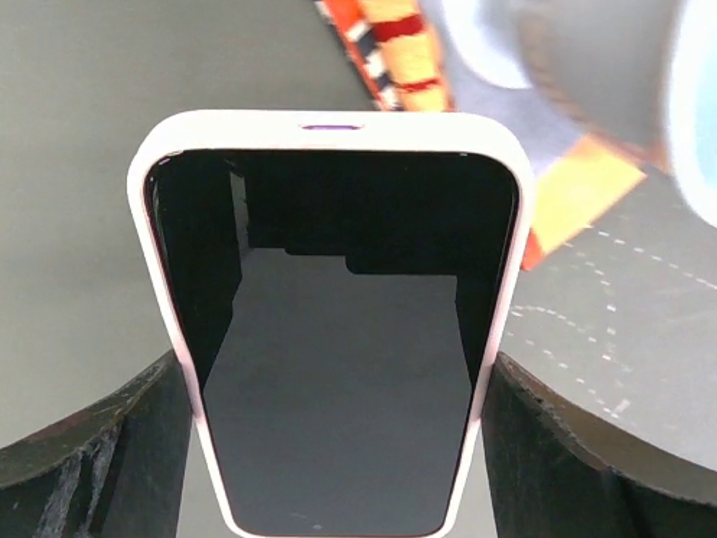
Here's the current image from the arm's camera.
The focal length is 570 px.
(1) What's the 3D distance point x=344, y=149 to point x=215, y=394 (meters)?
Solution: 0.07
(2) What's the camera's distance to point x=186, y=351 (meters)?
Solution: 0.13
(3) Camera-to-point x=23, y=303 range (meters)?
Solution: 0.17
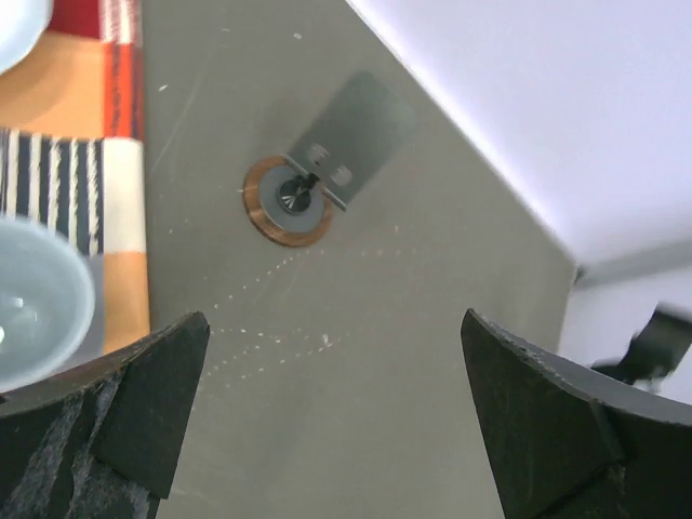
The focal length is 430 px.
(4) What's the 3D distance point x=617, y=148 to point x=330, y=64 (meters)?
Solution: 0.41
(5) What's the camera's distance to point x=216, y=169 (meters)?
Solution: 0.39
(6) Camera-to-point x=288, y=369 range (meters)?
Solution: 0.37
